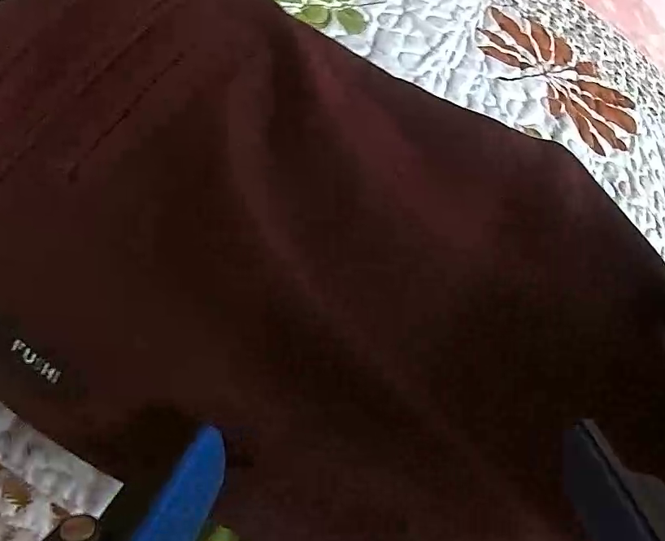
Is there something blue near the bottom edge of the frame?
Yes, a blue tip
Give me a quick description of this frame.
A dark maroon-brown piece of fabric with small pale lettering is spread over a white textured surface with leaf patterns, with a blue tip and a dark tip poking in at the bottom.
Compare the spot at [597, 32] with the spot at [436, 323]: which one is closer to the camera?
The spot at [436, 323]
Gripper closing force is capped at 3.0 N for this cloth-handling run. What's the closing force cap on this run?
The closing force is capped at 3.0 N.
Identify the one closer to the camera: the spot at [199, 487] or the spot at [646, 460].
The spot at [199, 487]
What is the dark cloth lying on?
A white textured surface with a leaf print
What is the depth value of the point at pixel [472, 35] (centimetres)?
~32.6cm
